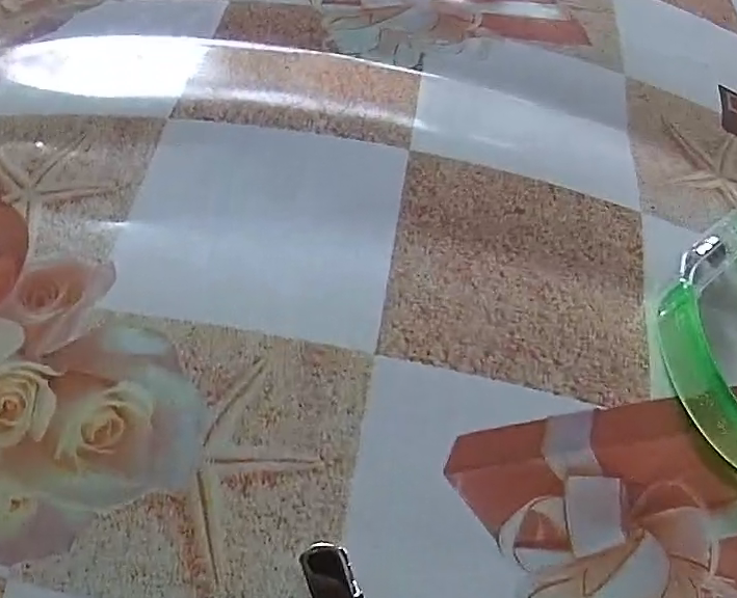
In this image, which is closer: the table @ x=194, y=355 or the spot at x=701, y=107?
the table @ x=194, y=355
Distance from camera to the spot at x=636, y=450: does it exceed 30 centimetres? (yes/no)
no
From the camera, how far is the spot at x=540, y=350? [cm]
14.5 centimetres
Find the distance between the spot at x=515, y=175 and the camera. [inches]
6.8 inches
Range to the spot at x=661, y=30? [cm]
22.1 centimetres
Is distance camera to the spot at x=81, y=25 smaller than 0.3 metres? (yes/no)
yes
